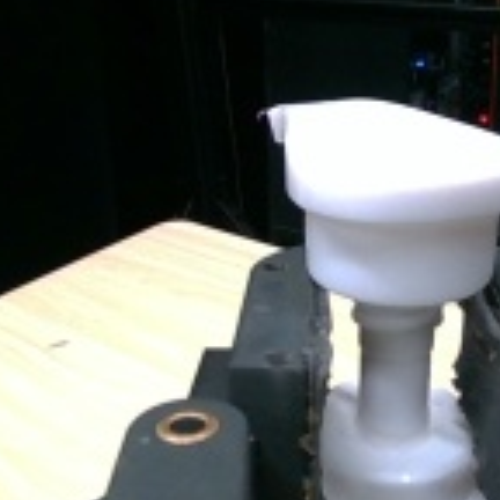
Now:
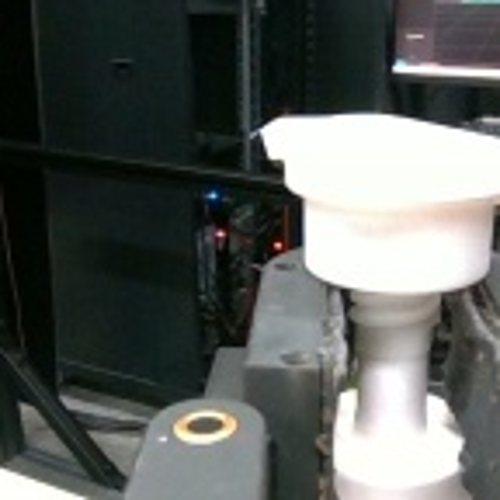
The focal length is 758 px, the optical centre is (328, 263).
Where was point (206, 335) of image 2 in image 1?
hidden
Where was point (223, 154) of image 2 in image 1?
[436, 12]
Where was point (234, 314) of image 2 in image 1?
hidden
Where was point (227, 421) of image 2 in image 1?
on the gripper
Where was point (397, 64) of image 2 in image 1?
out of view
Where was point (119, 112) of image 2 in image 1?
out of view
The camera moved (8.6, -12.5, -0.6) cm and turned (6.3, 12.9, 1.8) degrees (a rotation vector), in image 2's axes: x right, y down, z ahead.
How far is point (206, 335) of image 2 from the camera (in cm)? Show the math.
In image 1: hidden, so can't triangulate
Estimated depth ~ 190.4 cm
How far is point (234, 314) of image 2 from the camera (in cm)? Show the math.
In image 1: hidden, so can't triangulate
Estimated depth ~ 208.3 cm
